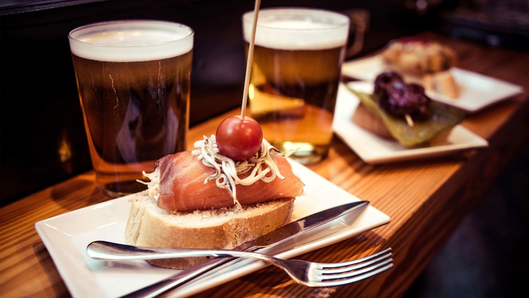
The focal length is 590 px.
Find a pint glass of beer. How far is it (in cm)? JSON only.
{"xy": [132, 96], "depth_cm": 38.1}
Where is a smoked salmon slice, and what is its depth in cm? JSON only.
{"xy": [209, 194], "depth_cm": 34.9}
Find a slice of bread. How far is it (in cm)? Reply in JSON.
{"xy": [201, 226], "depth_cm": 34.1}
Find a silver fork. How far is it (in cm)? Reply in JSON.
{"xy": [289, 266], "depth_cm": 33.3}
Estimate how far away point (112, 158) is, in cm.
40.0
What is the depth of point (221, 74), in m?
0.556
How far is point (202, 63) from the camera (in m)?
0.528
